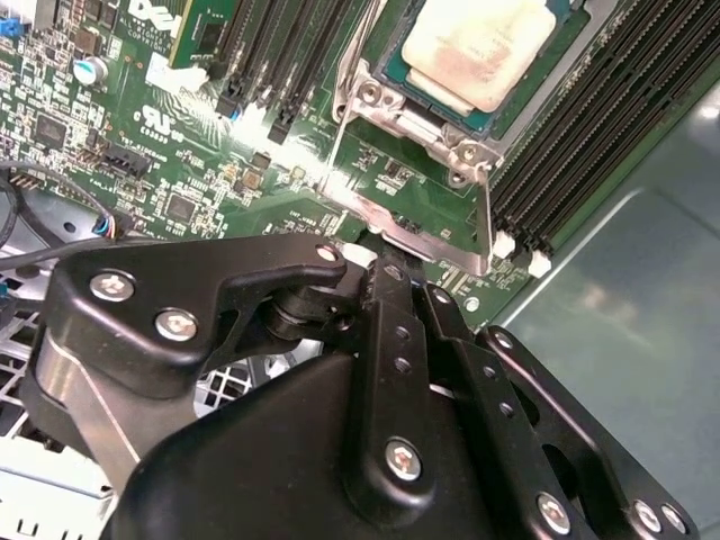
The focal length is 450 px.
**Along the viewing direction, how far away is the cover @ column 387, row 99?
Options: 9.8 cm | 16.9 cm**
16.9 cm

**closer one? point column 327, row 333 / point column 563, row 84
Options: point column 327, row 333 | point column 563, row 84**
point column 327, row 333

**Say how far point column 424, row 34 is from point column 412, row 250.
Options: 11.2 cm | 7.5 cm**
7.5 cm

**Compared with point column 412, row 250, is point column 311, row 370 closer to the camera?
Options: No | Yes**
Yes

